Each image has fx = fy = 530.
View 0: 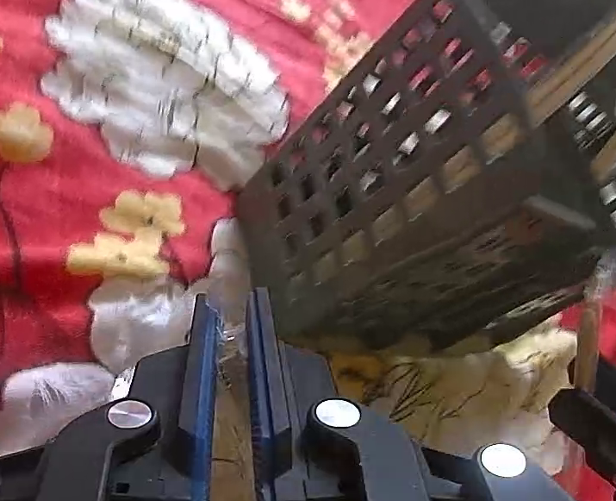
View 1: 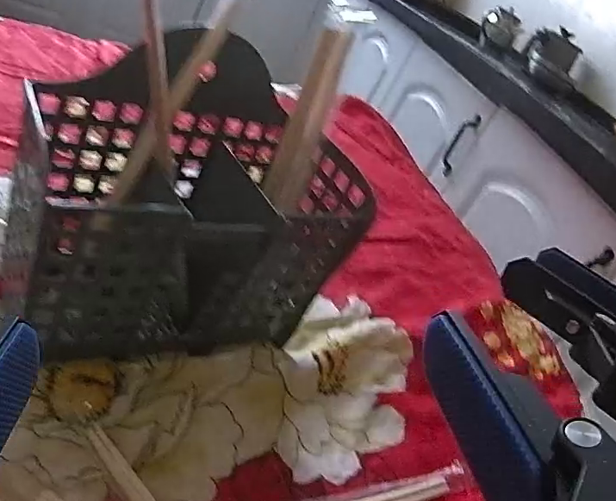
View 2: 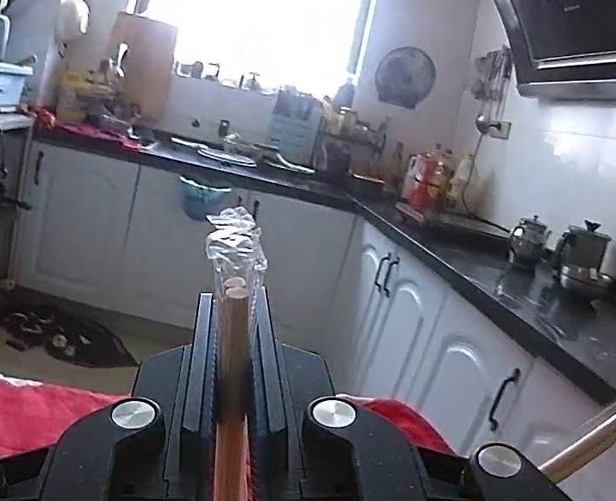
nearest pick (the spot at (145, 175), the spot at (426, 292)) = the spot at (426, 292)
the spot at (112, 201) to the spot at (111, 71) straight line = 54.2 cm
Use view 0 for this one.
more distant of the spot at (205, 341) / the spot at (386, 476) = the spot at (205, 341)
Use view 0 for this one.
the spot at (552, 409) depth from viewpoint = 17.5 cm
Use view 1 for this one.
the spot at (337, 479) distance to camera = 27.5 cm
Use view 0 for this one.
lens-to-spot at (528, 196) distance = 11.9 cm
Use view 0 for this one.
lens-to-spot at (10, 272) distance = 13.3 cm
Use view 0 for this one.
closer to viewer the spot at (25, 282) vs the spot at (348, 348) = the spot at (25, 282)
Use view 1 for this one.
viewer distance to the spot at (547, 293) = 19.4 cm
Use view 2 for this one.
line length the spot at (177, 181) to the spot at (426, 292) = 100.4 cm
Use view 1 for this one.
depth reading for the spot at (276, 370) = 30.2 cm
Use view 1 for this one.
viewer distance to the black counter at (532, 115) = 75.9 cm
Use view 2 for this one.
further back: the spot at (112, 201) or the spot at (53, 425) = the spot at (112, 201)
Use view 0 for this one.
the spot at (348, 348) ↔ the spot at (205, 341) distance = 10.3 cm
